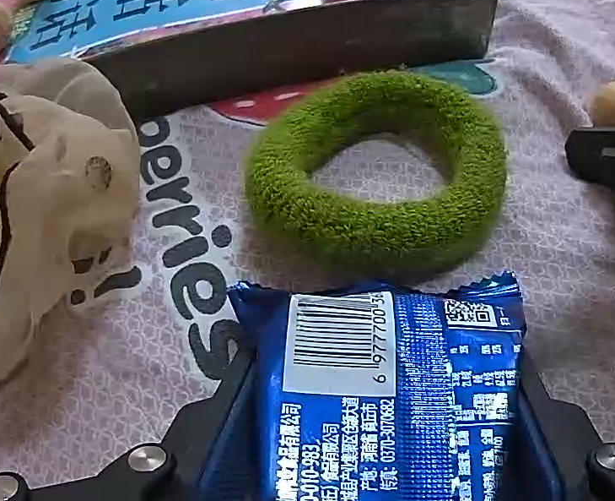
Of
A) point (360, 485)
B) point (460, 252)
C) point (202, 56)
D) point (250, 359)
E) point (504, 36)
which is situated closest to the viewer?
point (360, 485)

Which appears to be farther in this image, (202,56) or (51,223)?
(202,56)

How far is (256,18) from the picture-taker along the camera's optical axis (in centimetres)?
17.3

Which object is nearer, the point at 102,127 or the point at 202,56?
the point at 102,127

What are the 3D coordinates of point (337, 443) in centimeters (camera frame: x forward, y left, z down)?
(9.2, -0.5, 3.6)

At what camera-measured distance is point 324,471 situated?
89mm

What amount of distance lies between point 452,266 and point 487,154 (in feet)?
0.11

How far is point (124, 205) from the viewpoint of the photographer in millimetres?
135

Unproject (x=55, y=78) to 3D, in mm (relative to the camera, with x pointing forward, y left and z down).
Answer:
(145, 82, -52)

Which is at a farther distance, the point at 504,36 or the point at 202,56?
the point at 504,36

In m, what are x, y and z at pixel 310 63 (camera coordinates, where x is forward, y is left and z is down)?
(0.192, 0.000, -0.071)

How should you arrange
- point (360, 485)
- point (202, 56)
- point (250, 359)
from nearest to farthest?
point (360, 485)
point (250, 359)
point (202, 56)

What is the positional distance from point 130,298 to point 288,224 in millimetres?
54

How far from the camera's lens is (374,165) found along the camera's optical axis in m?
0.16

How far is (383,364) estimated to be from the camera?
100mm

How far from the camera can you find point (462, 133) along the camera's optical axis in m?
0.15

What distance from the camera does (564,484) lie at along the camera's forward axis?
6.9cm

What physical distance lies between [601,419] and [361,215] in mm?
77

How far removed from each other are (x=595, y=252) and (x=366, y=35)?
11.6 centimetres

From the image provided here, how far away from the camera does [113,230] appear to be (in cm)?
13.8

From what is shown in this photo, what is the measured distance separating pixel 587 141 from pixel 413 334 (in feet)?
0.32

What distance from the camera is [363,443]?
0.301ft

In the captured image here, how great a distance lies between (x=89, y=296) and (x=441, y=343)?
10.4 cm
